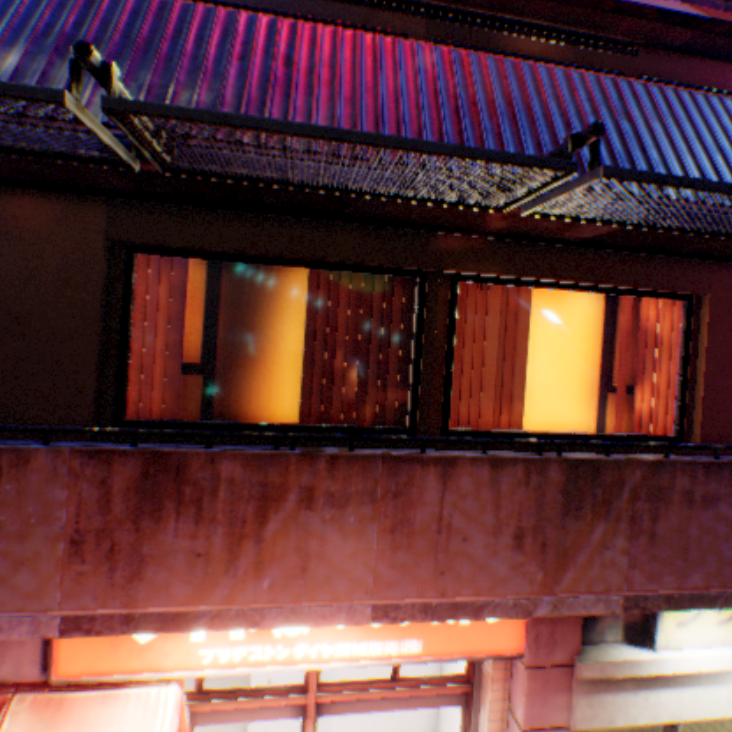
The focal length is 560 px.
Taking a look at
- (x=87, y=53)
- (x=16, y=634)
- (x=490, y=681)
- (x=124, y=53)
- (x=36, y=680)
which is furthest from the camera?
(x=490, y=681)

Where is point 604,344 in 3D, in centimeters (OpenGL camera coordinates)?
(278, 26, -625)

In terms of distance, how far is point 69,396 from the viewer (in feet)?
16.7

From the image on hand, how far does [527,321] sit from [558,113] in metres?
2.10

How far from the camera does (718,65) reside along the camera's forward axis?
7.29 meters

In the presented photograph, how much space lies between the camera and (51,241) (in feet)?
16.3

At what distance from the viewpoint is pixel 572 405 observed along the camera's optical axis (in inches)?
247

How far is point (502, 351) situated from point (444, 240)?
1.37 metres

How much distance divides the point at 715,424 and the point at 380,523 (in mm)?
4065

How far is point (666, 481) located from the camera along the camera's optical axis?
170 inches

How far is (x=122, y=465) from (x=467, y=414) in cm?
329

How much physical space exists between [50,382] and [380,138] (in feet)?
12.4

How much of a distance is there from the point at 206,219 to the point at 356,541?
119 inches

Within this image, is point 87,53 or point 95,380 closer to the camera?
point 87,53

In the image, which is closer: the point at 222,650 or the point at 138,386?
the point at 222,650

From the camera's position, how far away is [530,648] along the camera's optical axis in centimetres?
532

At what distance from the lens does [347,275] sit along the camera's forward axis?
5.60m

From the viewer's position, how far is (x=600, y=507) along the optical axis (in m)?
4.28

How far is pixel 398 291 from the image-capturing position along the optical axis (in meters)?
5.67

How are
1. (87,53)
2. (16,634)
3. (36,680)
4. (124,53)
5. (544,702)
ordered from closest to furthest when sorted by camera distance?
(87,53), (16,634), (124,53), (36,680), (544,702)

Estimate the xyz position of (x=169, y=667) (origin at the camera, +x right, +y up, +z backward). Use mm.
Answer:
(-1592, -2488, -5067)

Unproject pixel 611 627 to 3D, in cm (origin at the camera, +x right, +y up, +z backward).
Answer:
(248, -259, -558)

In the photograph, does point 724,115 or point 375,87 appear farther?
point 724,115
